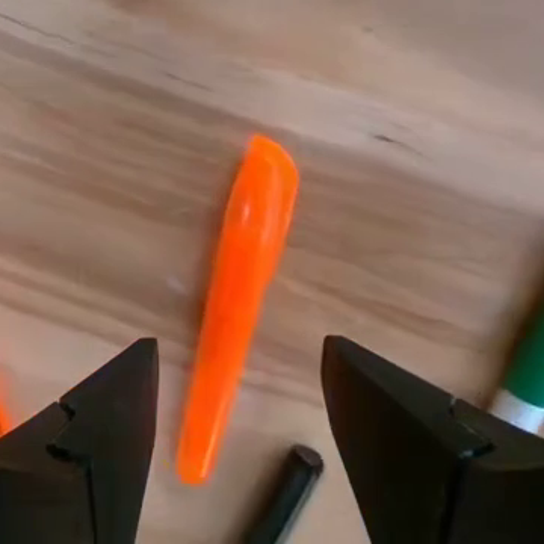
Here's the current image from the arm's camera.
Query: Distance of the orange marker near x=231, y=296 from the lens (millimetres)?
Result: 118 mm
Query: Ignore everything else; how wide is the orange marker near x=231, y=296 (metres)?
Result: 0.014 m
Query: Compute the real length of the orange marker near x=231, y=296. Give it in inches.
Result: 3.7 in
